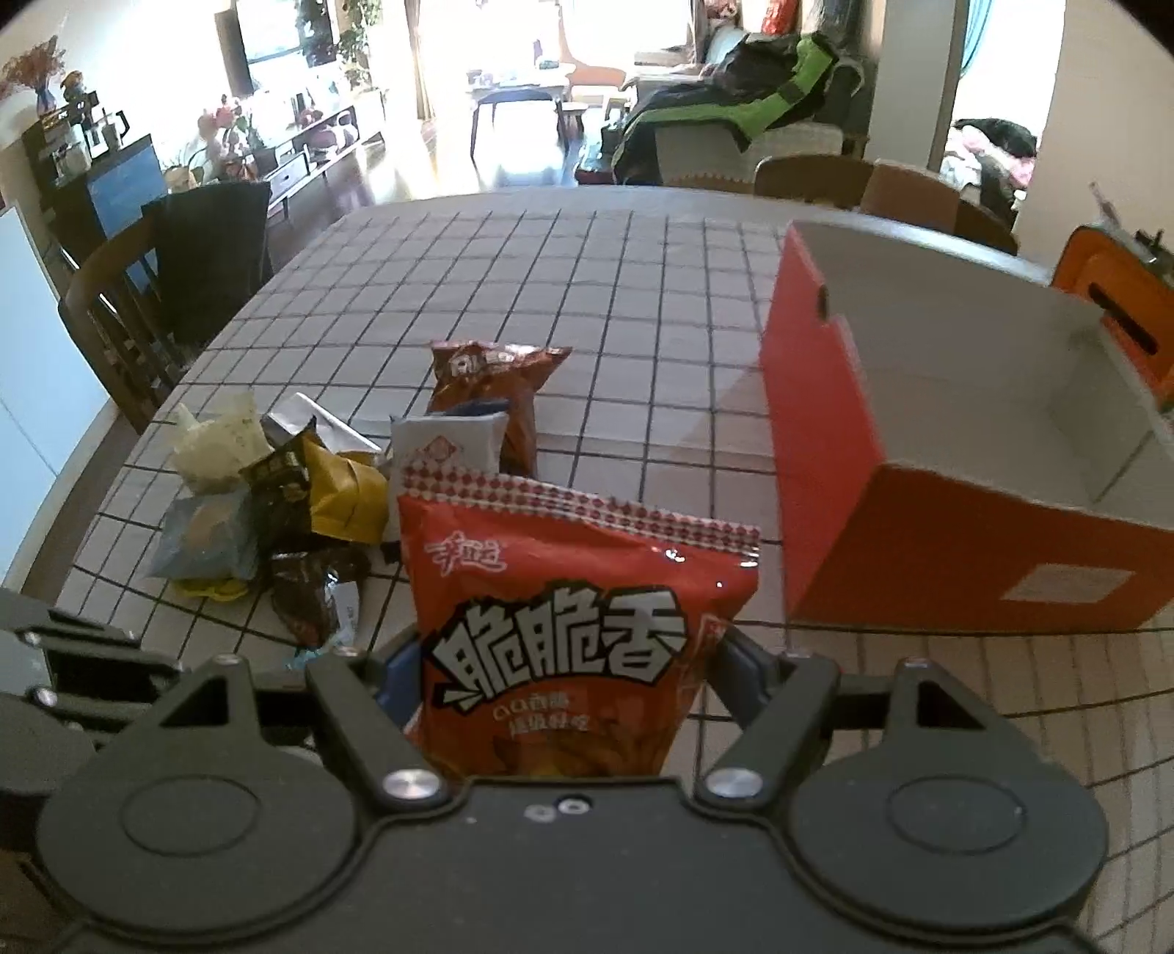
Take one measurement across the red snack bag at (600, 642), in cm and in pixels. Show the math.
Actual span ≈ 6.8 cm
Opposite edges: (415, 617), (707, 657)
Apparent span = √((707 − 415)² + (657 − 617)²) = 295 px
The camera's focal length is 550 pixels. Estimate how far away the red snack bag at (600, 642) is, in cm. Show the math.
Distance from the camera = focal length × actual span / apparent span = 550 × 6.8 / 295 = 12.7 cm
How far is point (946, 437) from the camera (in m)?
0.309
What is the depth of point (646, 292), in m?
0.423
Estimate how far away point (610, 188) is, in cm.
57.9
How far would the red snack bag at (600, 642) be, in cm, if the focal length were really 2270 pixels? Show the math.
Distance from the camera = focal length × actual span / apparent span = 2270 × 6.8 / 295 = 52.3 cm
